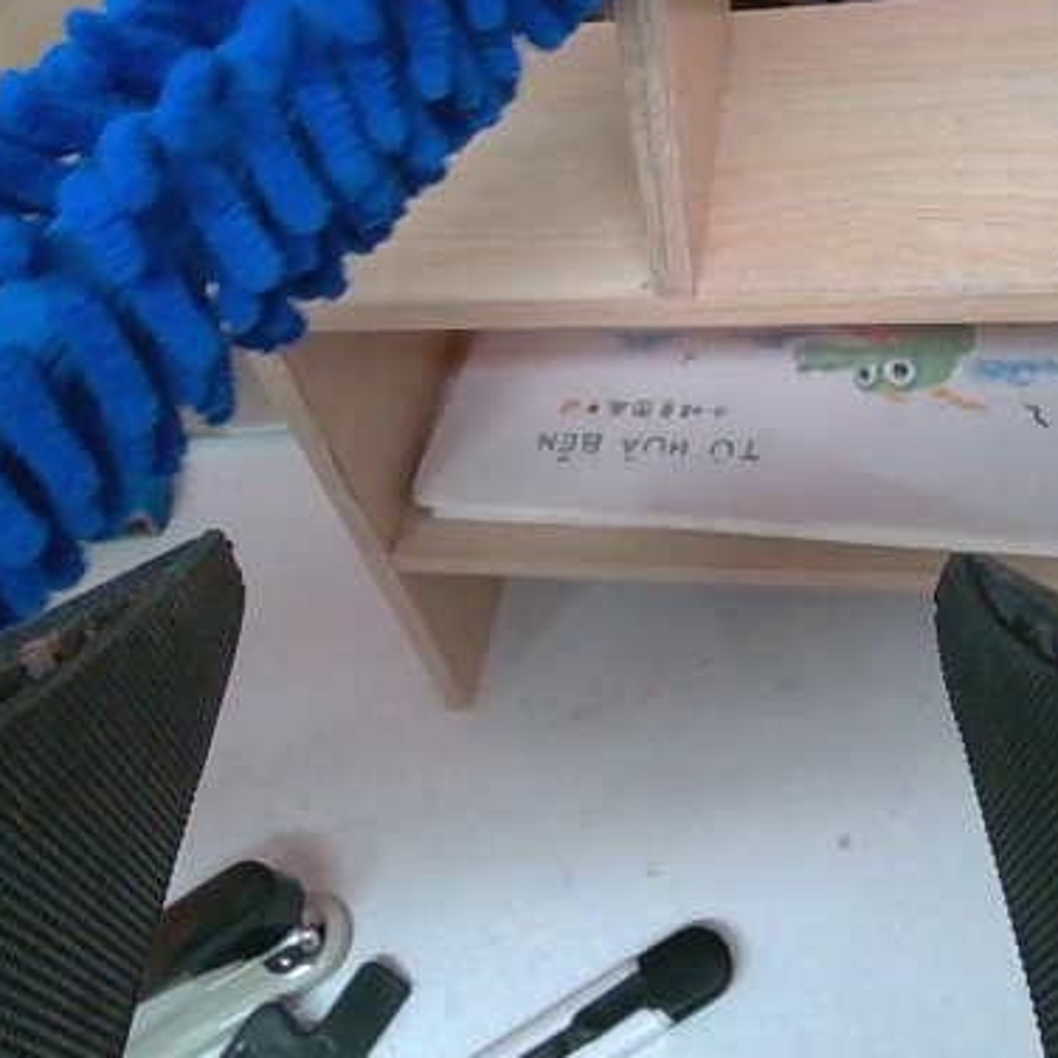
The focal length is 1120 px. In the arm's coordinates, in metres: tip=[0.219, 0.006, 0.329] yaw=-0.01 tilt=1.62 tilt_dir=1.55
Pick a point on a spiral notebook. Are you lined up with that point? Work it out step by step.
Spiral notebook: pixel (1011, 440)
Spot straight below the gripper: below the picture
Offset right in the picture ≈ 0.112 m
Offset up in the picture ≈ 0.169 m
Picture right, in the arm's axes = (cos(yaw), sin(yaw)) = (cos(-0.01), sin(-0.01)) = (1.000, -0.010)
Picture up, in the arm's axes = (-sin(yaw), cos(yaw)) = (0.010, 1.000)
Move = offset right * picture right + offset up * picture up = 0.112 * (1.000, -0.010) + 0.169 * (0.010, 1.000) = (0.114, 0.168) m
Target = tip + move = (0.219, 0.006) + (0.114, 0.168) = (0.333, 0.174) m
Length of the move = sqrt(0.114^2 + 0.168^2) = 0.203 m
Lined up (within 0.02 m)? 0.203 >= 0.02, so no
